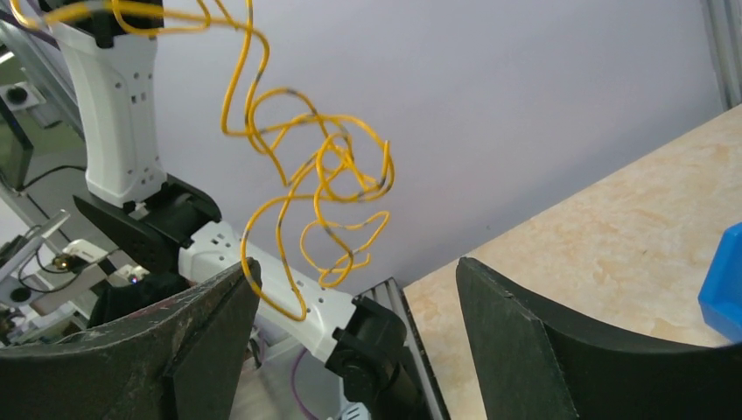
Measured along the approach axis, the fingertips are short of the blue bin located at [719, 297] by 7.2 centimetres.
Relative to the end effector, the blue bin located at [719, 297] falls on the right.
